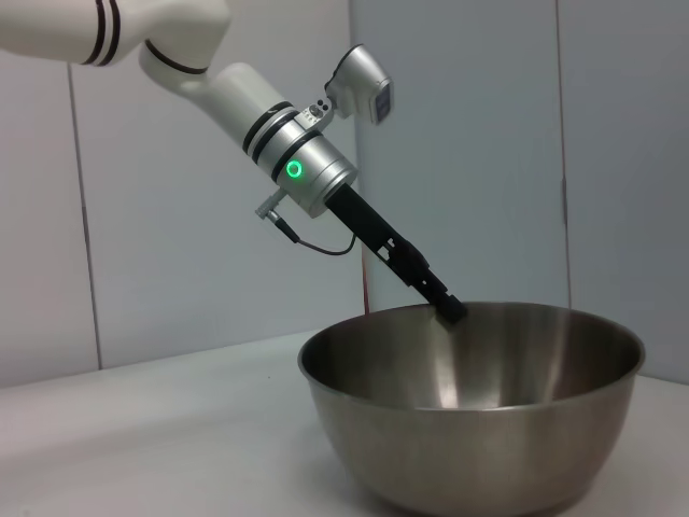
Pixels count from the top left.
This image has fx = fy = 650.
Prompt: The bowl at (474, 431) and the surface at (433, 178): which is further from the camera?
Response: the surface at (433, 178)

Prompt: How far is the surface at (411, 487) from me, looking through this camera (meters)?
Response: approx. 0.368 m

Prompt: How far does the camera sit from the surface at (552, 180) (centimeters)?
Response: approx. 72.0 cm

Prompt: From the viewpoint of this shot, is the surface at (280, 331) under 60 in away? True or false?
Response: true

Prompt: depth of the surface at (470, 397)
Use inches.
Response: approx. 20.1 in

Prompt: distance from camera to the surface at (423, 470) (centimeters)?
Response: approx. 35.7 cm

